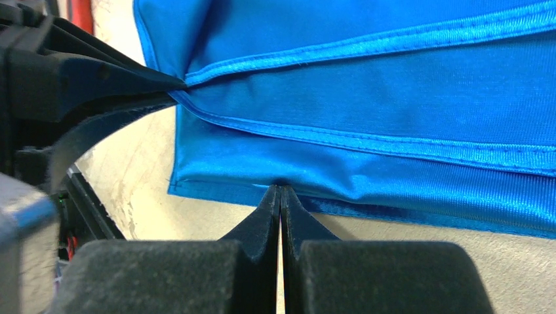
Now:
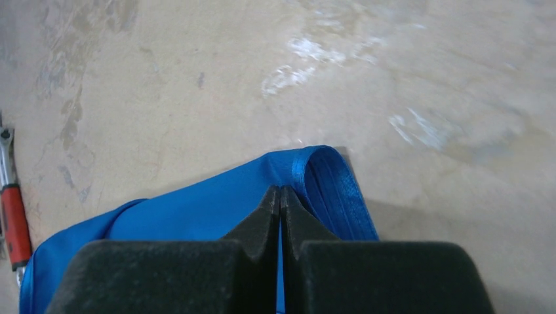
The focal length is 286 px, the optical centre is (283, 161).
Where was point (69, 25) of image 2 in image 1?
out of view
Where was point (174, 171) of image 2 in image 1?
out of view
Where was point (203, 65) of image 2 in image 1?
out of view
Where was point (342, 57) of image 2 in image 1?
out of view
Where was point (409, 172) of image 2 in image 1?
out of view
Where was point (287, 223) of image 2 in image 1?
on the gripper
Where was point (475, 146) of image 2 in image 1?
out of view
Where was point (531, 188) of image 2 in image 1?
out of view
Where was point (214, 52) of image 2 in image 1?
out of view
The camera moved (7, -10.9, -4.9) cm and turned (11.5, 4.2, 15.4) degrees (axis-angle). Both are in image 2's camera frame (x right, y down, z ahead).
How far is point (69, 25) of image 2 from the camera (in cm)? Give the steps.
In image 1: out of view, so can't triangulate
Estimated depth ≈ 28.9 cm
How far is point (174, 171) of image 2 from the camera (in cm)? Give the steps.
In image 1: out of view, so can't triangulate
Estimated depth ≈ 20.6 cm
